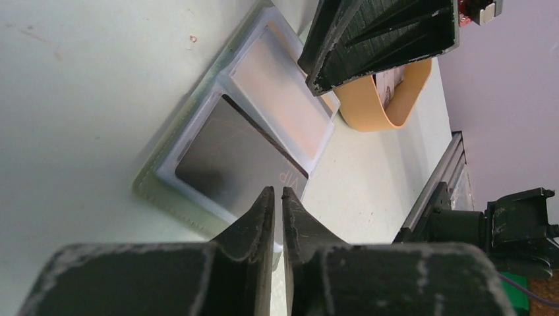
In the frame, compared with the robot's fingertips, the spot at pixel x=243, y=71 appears higher.
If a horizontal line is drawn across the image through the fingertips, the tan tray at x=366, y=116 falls above it.
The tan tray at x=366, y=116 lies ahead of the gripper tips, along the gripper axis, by 10.2 cm.
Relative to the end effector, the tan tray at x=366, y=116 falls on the right.
